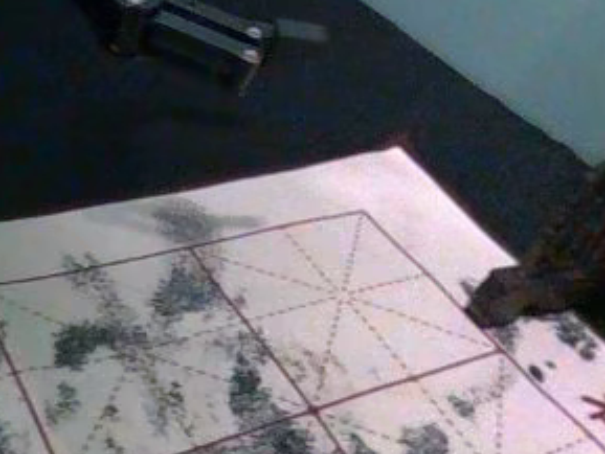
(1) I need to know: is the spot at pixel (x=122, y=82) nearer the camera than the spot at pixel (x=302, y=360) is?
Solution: no
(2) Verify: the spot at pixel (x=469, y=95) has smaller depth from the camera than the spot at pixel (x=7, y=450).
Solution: no
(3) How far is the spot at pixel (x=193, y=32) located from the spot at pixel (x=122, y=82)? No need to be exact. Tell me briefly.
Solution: Estimated: 199 millimetres.
